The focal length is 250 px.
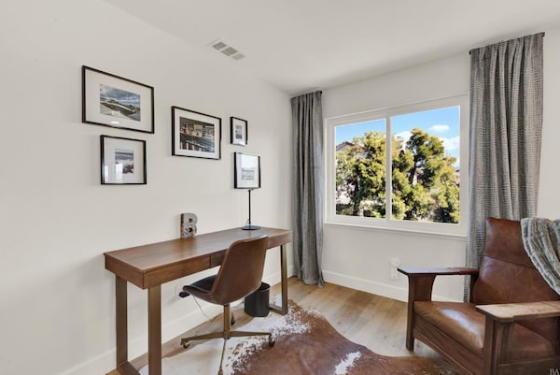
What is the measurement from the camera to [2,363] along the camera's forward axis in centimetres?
136

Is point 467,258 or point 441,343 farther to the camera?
point 467,258

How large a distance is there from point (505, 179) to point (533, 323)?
3.53ft

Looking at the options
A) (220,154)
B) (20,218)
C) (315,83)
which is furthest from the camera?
(315,83)

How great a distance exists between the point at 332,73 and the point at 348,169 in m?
1.15

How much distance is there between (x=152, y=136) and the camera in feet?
6.51

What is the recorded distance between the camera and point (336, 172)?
3.30 m

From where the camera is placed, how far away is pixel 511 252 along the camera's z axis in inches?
69.9

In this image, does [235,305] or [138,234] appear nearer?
[138,234]

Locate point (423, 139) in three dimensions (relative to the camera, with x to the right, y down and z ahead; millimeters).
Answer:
(1516, -502, 2633)

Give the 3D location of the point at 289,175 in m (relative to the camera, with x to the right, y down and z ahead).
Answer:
(0.14, -0.16, 3.44)

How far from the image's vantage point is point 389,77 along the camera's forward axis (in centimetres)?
274

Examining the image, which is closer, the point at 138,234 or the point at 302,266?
the point at 138,234

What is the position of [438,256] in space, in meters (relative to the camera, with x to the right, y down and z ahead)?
(1.58, 0.69, 2.49)

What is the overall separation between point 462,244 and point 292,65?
7.91 feet

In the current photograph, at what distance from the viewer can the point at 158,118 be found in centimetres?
202

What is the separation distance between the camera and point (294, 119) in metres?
3.39

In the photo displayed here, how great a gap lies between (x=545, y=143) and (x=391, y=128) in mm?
1245

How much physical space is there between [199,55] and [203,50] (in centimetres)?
7

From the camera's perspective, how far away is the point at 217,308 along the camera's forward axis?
2.44 metres

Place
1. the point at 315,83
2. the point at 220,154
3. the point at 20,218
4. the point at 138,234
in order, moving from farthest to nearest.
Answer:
the point at 315,83 → the point at 220,154 → the point at 138,234 → the point at 20,218

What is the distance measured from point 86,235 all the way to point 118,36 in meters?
1.38

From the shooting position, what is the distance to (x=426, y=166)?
262 cm
